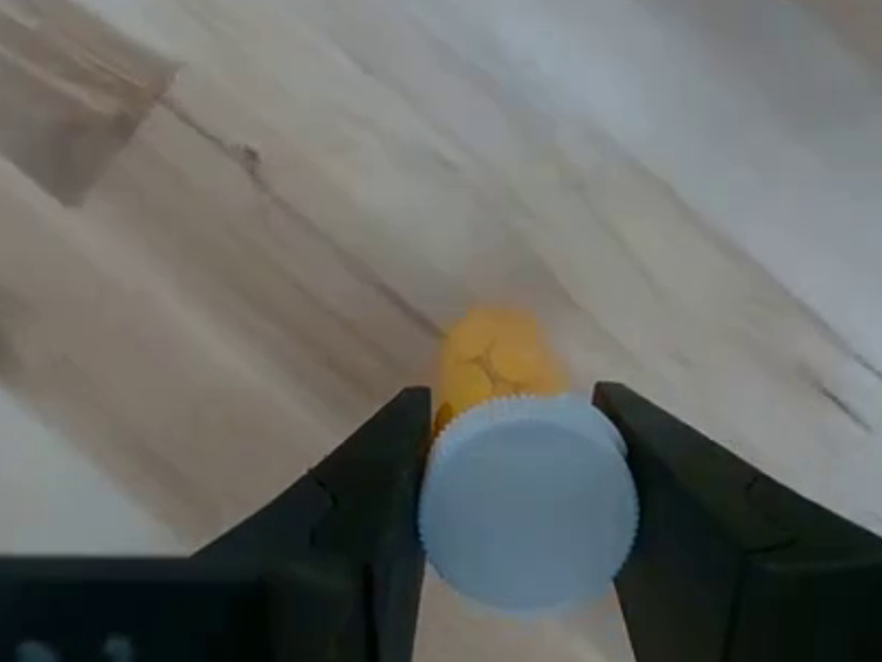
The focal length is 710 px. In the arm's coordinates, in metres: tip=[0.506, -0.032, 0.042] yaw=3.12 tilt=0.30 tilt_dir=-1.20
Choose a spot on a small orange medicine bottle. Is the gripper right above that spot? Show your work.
Small orange medicine bottle: at (493, 362)
Going straight down, the gripper lands at: (508, 414)
Error right in the image ≈ -0.002 m
Error up in the image ≈ 0.007 m
Image right, in the arm's axes = (cos(yaw), sin(yaw)) = (cos(3.12), sin(3.12)) = (-1.000, 0.022)
Image up, in the arm's axes = (-sin(yaw), cos(yaw)) = (-0.022, -1.000)
Move = error right × image right + error up × image up = -0.002 × (-1.000, 0.022) + 0.007 × (-0.022, -1.000) = (0.002, -0.007) m
New position = tip + move = (0.506, -0.032) + (0.002, -0.007) = (0.508, -0.039) m
Distance to move = √(0.002² + (-0.007)²) = 0.007 m
Lined up (within 0.02 m)? 0.007 < 0.02, so yes
